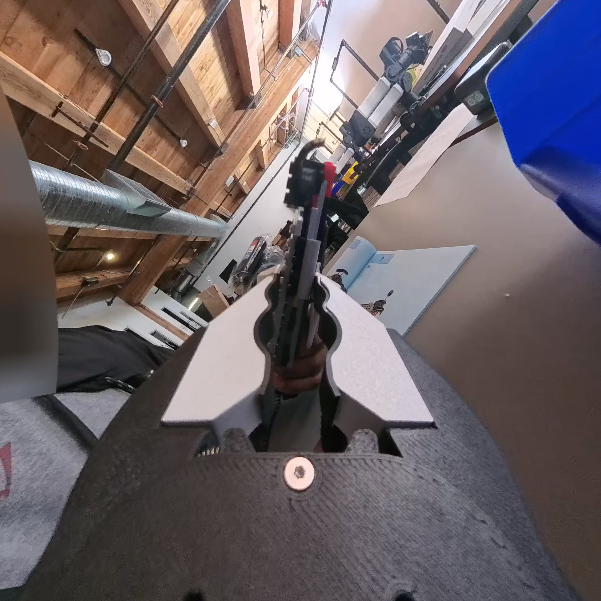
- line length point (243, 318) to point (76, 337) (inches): 14
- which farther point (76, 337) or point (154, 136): point (154, 136)
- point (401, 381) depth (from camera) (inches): 3
